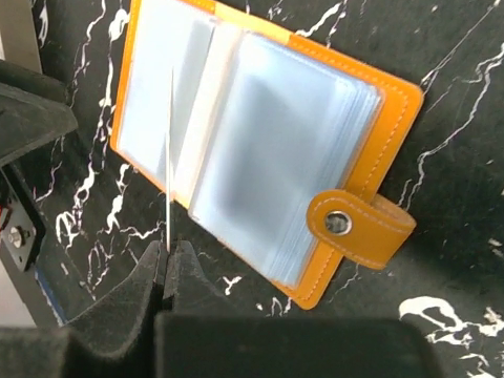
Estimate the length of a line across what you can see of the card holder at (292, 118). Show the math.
Actual size ~ 9.8 cm
Edges: (215, 236), (302, 37)
Size in pixels = sqrt((302 - 215)**2 + (236 - 37)**2) = 217 px
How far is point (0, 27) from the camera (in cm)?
31.3
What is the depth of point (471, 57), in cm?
14.2
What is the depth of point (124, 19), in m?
0.258
